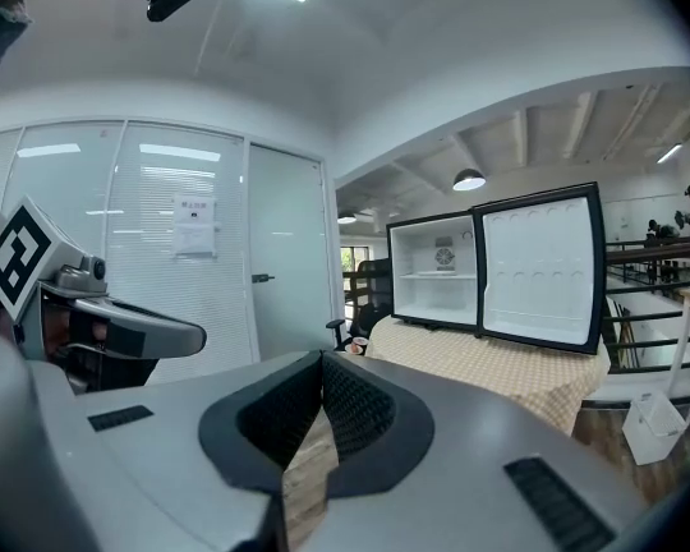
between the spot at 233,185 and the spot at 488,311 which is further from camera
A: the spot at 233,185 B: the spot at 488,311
A: the spot at 233,185
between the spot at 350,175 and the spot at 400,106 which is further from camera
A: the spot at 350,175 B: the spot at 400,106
A: the spot at 350,175
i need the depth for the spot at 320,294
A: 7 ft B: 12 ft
A: 7 ft
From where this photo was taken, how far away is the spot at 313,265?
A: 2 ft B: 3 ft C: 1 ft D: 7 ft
D: 7 ft
